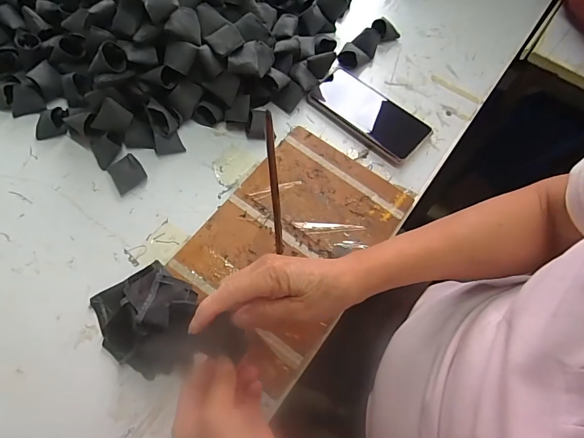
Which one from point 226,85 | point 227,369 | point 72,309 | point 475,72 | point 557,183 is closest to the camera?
point 227,369

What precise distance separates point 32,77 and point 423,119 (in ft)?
1.692

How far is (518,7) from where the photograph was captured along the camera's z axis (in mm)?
631

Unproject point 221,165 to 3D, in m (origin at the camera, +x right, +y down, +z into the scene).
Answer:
(-0.090, -0.068, 0.489)

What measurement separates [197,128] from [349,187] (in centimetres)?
21.9

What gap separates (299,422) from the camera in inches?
22.56

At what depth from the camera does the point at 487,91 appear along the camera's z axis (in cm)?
55.1

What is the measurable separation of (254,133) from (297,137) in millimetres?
57

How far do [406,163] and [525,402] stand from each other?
32.1 centimetres

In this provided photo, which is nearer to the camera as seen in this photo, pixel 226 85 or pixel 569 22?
pixel 226 85

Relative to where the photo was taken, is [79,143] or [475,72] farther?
[475,72]

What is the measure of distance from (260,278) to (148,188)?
9.86 inches

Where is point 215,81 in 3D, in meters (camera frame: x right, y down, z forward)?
(-0.095, -0.170, 0.473)

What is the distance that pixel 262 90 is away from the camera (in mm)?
496

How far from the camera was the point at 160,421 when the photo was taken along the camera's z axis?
368 mm

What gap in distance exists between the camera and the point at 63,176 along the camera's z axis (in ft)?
1.550

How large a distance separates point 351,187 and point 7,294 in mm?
404

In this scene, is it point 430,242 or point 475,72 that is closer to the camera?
point 430,242

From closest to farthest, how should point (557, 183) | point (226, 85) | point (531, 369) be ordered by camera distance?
point (531, 369)
point (557, 183)
point (226, 85)

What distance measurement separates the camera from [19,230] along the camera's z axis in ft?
1.454

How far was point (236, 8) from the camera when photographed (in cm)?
49.8

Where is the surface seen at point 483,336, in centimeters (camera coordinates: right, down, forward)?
(15.8, 9.7, 31.8)

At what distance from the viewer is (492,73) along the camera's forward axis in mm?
564
